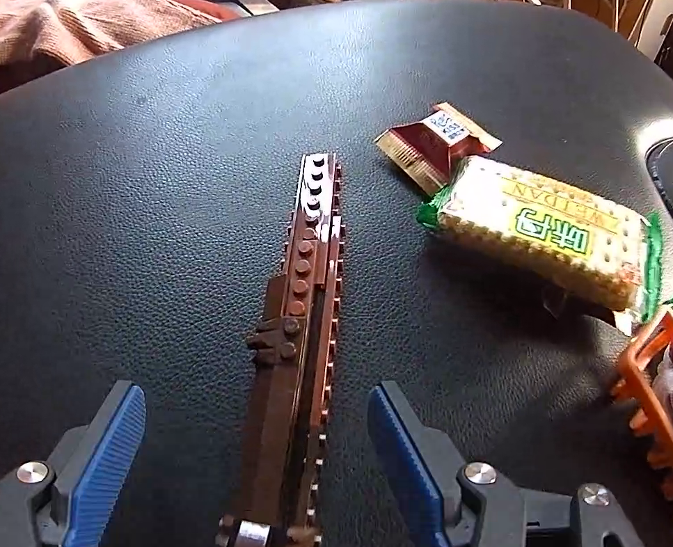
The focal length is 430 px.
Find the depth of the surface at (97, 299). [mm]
149 millimetres
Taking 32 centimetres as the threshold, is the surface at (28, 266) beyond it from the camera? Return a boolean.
false
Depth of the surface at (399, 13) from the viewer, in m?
0.296 metres
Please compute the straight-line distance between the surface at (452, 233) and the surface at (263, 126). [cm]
10.9 centimetres
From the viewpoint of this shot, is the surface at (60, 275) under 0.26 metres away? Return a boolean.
true
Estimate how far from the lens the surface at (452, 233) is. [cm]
17.0 centimetres
